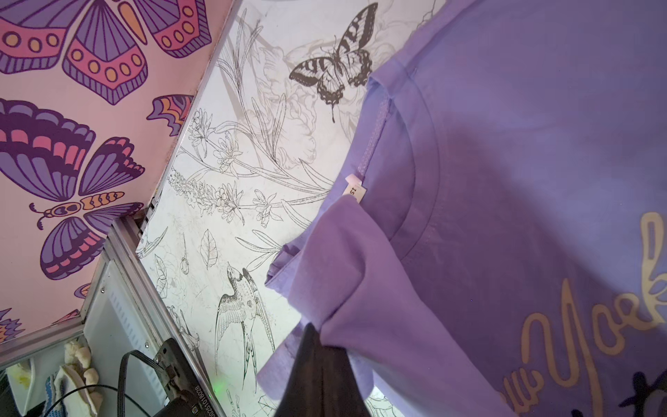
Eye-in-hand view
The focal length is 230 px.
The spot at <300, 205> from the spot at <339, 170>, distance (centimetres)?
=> 5.3 centimetres
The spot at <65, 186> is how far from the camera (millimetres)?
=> 319 millimetres
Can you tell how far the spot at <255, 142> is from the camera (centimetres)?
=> 25.5 centimetres
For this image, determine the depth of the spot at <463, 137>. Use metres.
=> 0.168 metres
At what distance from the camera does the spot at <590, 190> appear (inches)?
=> 5.5 inches
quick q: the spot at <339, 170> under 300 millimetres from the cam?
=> yes
